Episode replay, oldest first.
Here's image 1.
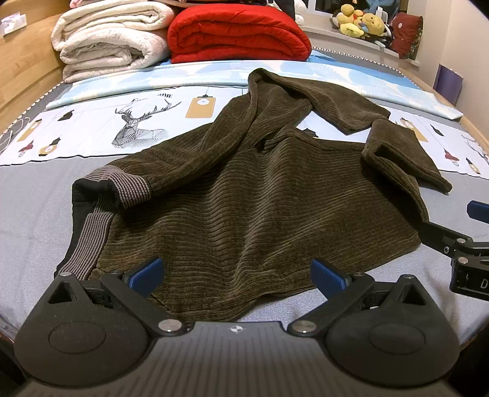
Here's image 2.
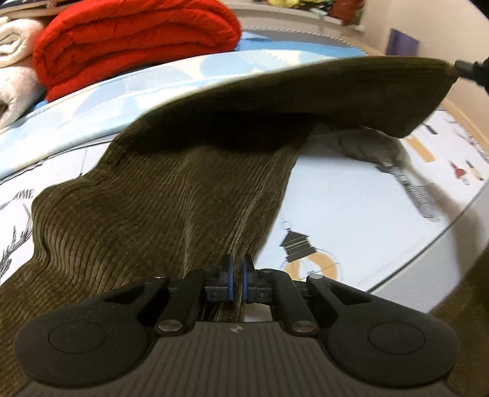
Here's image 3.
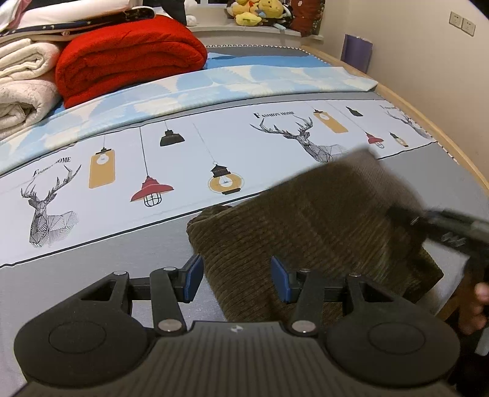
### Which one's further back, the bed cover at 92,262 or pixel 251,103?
pixel 251,103

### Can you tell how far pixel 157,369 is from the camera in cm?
about 4.1 centimeters

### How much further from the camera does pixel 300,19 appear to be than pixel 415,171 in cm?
about 60.6 centimeters

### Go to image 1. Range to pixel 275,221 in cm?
about 26.9 centimeters

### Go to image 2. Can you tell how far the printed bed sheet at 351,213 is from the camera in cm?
about 24.5 centimeters

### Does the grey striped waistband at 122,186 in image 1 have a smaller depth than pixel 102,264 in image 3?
yes

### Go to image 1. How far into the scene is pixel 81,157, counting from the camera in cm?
about 37.0 centimeters

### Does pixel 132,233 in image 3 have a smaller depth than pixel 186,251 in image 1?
no

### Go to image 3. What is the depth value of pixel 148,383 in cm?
about 3.6 centimeters

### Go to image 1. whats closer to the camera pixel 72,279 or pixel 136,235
pixel 72,279

